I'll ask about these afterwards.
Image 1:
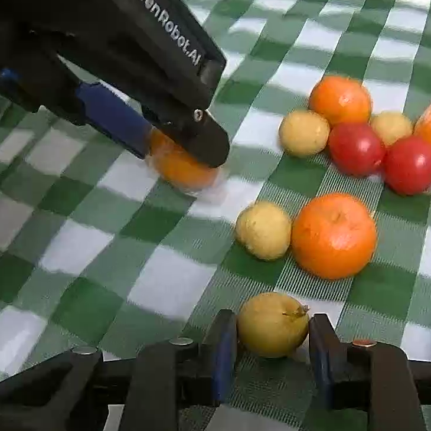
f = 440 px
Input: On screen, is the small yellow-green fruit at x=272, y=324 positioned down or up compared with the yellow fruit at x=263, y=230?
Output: down
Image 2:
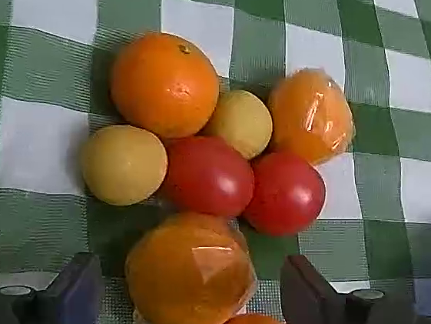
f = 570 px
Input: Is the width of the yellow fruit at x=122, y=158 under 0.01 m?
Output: nope
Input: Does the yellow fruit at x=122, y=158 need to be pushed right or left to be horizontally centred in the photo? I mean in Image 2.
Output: right
